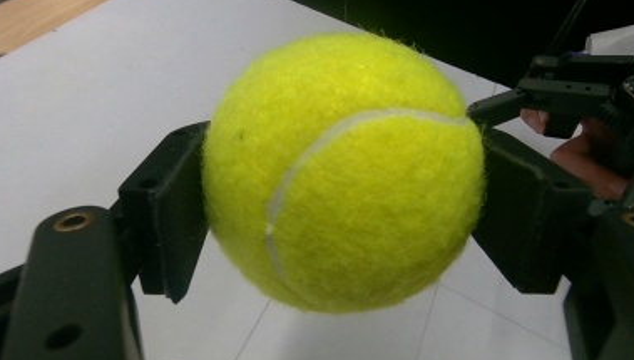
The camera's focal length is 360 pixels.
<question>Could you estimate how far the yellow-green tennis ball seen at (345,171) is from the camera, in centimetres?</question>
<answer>approx. 5.5 centimetres</answer>
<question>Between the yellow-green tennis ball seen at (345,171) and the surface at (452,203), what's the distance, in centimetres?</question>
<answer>approx. 2.2 centimetres</answer>
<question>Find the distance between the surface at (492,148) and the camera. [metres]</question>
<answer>approx. 0.089 metres</answer>
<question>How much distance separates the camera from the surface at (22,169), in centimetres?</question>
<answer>approx. 24.2 centimetres</answer>
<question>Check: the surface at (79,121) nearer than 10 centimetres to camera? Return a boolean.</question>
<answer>false</answer>
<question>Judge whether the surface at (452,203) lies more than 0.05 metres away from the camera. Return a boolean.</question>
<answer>true</answer>
